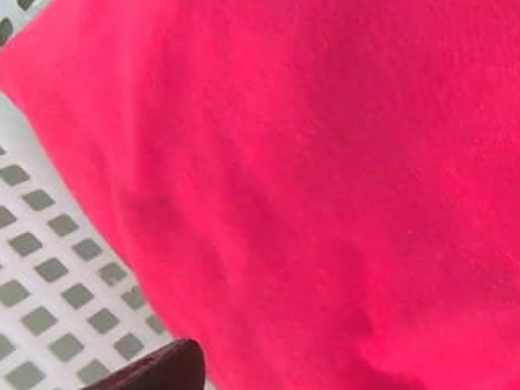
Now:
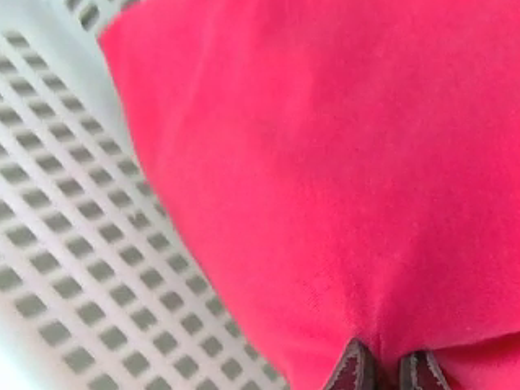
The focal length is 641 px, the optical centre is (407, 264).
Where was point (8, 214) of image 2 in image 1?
out of view
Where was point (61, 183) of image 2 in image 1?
out of view
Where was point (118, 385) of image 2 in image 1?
out of view
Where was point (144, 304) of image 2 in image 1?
out of view
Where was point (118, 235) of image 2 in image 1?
[45, 316]
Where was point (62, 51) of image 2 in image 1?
out of view
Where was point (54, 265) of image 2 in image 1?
out of view
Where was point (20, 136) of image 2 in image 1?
out of view
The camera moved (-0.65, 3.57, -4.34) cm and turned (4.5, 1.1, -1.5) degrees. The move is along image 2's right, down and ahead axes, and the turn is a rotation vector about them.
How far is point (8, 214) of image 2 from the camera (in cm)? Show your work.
Same point in image 1: out of view, so can't triangulate
Depth by eye ~ 19.4 cm
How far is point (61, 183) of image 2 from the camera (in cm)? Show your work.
Same point in image 1: out of view, so can't triangulate
Depth by eye ~ 21.3 cm
